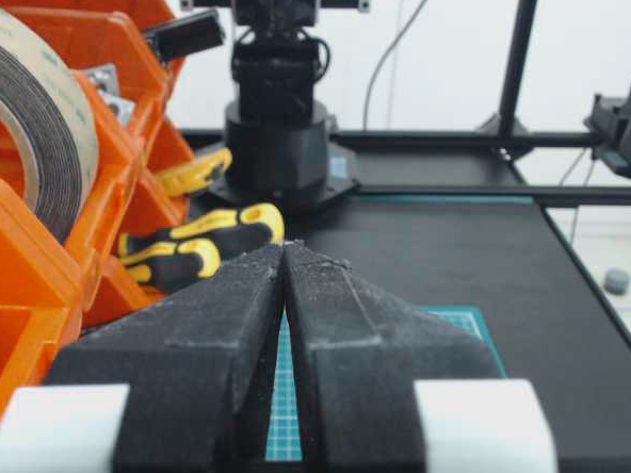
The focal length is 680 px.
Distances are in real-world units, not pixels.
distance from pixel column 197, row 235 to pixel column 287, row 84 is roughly 0.381 meters
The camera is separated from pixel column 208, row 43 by 0.418 meters.
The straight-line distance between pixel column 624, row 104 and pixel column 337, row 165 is 0.432 meters.
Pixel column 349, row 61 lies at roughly 1.931 meters from the camera.
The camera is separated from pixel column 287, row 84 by 0.728 meters.
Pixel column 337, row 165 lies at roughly 0.840 meters from the camera.
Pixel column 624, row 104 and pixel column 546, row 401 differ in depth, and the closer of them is pixel column 546, row 401.
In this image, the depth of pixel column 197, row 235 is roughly 0.386 meters.
